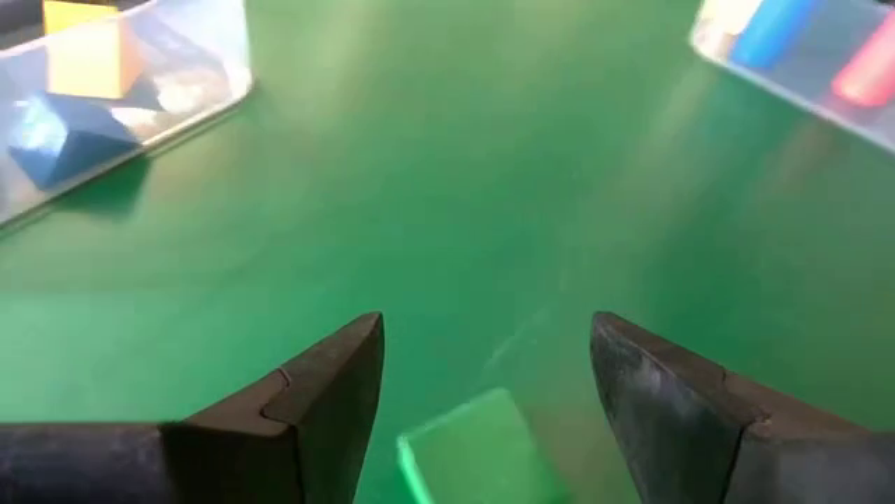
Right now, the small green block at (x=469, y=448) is 2.7 cm from the gripper tips.
